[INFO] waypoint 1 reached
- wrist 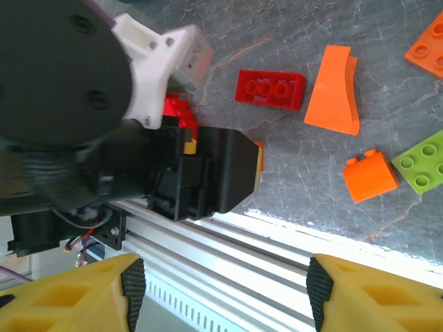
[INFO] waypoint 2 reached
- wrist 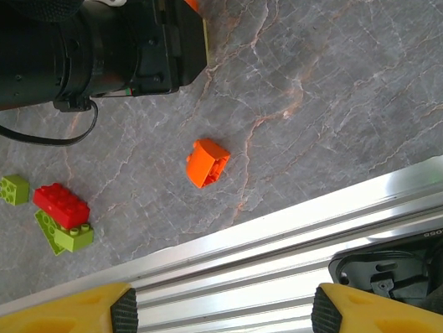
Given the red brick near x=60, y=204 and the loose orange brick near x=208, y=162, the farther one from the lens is the red brick.
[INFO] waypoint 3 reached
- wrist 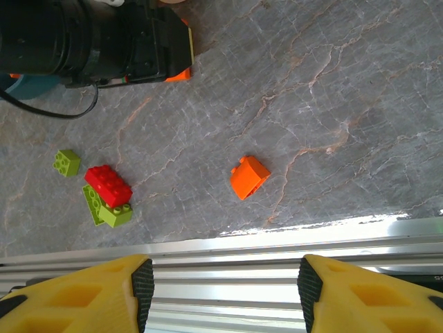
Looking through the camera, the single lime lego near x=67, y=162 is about 16.3 inches away.
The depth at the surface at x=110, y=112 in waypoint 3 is 15.1 inches.
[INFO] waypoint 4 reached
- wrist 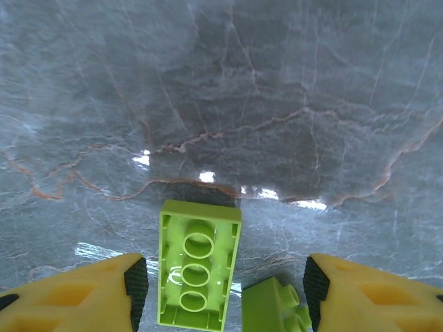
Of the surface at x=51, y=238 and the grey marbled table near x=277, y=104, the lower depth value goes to the grey marbled table near x=277, y=104.
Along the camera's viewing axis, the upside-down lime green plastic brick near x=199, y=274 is 4.7 inches out.
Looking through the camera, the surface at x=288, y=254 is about 4.9 inches away.
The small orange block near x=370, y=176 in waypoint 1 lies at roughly 7.9 inches from the camera.
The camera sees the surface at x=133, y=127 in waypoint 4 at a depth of 4.1 inches.
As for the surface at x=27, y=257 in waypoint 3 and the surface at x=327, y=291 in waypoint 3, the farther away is the surface at x=27, y=257 in waypoint 3.
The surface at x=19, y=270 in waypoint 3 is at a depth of 22.8 inches.
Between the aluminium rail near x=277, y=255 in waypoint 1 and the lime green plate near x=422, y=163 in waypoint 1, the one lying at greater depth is the aluminium rail.
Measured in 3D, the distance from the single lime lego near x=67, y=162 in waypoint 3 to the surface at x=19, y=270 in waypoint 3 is 13.7 inches.
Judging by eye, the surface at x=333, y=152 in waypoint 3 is 10.1 inches from the camera.
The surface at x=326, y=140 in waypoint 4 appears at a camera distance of 4.0 inches.
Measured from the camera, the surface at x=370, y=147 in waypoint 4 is 4.0 inches away.
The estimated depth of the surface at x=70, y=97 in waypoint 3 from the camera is 16.5 inches.
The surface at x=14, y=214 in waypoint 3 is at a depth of 21.6 inches.
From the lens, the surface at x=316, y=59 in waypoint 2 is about 10.1 inches away.
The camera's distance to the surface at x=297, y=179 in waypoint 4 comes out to 4.3 inches.
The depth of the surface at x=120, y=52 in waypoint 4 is 3.7 inches.
